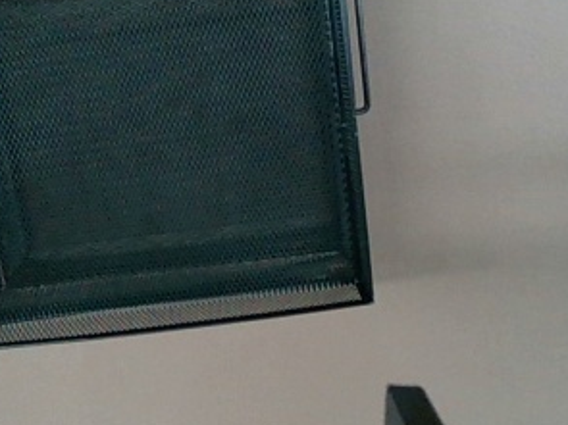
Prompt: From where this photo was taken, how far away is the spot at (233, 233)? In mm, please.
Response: 565mm

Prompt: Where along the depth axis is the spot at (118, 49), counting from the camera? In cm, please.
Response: 52.5cm

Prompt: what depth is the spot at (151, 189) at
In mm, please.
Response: 553mm

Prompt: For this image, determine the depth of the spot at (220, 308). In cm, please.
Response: 43.6cm

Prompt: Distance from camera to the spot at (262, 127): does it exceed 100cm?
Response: no

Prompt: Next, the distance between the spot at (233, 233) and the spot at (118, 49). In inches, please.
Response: 6.4in

